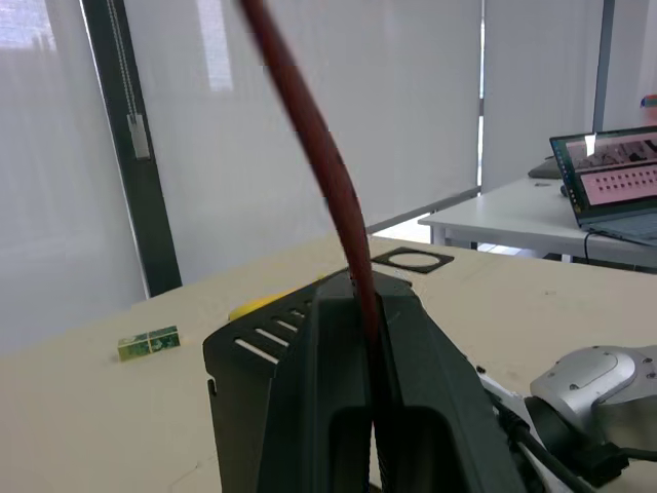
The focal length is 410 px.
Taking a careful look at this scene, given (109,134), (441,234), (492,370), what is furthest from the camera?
(441,234)

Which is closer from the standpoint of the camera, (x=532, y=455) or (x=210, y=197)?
(x=532, y=455)

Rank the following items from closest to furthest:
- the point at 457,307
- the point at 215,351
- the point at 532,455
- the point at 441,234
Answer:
1. the point at 215,351
2. the point at 532,455
3. the point at 457,307
4. the point at 441,234

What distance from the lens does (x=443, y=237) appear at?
1.07 metres

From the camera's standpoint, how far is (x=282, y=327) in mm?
160

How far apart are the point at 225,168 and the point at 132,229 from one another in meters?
0.23

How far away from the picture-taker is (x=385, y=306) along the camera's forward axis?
0.235 feet

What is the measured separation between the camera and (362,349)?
0.06 m

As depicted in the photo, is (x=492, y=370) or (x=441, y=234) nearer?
(x=492, y=370)

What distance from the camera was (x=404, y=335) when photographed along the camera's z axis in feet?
0.22

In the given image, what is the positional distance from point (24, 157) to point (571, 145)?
45.07 inches

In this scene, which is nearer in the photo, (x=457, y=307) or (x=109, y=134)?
(x=457, y=307)

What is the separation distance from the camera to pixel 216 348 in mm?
151

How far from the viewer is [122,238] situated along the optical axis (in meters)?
0.80

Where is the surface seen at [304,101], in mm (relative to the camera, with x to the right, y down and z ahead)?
(-3, -20, 55)

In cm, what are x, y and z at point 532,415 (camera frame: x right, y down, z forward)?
(13.3, 10.8, 25.7)

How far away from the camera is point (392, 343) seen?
6.5cm

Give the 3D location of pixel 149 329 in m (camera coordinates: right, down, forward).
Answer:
(-0.255, 0.119, 0.588)

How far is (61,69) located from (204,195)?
13.09 inches

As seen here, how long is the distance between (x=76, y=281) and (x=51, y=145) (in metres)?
0.25

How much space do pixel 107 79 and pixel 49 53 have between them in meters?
0.09

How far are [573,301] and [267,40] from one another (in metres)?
0.59

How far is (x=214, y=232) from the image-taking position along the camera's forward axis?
907 mm
